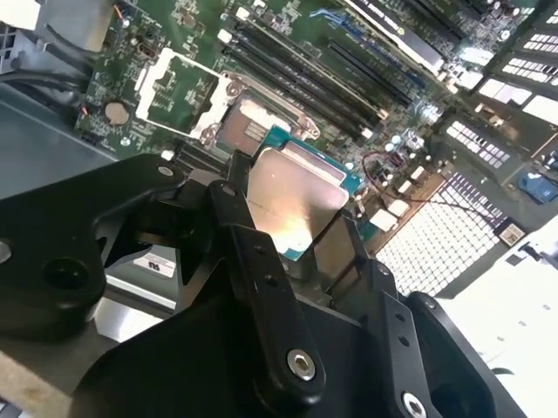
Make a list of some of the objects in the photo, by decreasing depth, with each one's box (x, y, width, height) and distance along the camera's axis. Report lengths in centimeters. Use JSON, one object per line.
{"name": "black ram slot", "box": [236, 35, 137, 93], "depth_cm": 29.7}
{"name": "green motherboard", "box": [76, 0, 446, 170], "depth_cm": 29.3}
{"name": "black ram slot", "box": [223, 46, 138, 92], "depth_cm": 28.9}
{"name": "black ram slot", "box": [238, 26, 144, 99], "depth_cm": 28.5}
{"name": "black ram slot", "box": [328, 38, 84, 69], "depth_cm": 28.0}
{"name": "black ram slot", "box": [408, 0, 58, 43], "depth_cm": 27.5}

